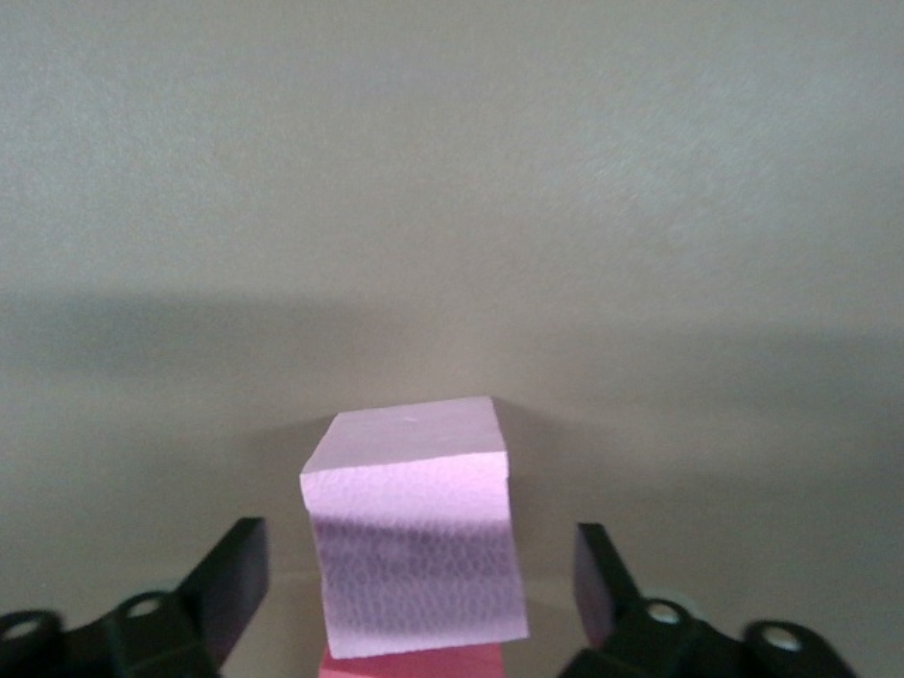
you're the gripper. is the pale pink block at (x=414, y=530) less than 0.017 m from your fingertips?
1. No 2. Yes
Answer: 1. No
